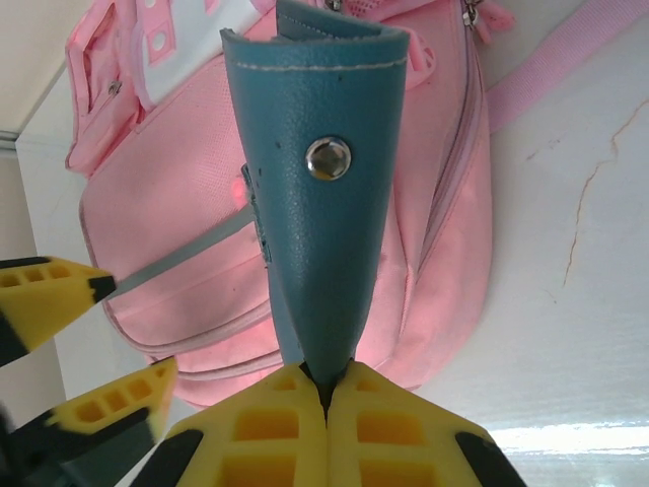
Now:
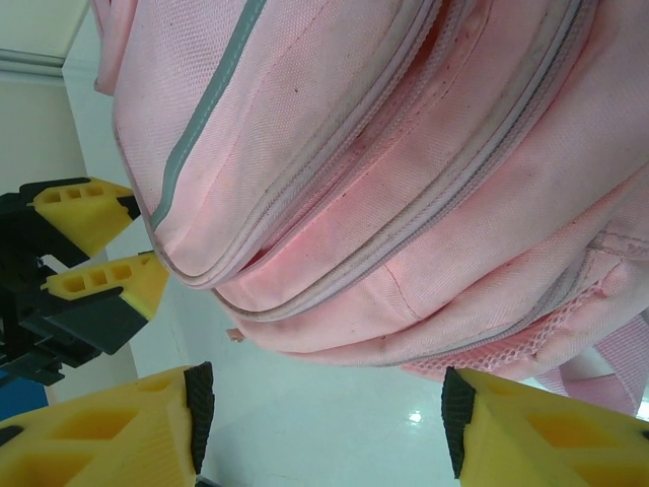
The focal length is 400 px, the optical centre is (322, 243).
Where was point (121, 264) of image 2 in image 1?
moved
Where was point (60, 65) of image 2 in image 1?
[14, 139]
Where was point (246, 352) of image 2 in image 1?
hidden
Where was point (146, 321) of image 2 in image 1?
moved
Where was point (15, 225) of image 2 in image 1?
out of view
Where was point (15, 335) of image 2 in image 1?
moved
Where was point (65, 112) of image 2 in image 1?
[15, 181]
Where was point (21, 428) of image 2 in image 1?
on the gripper
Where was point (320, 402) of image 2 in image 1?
hidden
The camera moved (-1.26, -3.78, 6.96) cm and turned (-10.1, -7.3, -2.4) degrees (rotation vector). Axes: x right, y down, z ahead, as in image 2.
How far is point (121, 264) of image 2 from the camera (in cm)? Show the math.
In image 1: it moved, so can't triangulate
Estimated depth ~ 22.7 cm
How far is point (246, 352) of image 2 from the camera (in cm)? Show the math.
In image 1: hidden, so can't triangulate
Estimated depth ~ 43.3 cm
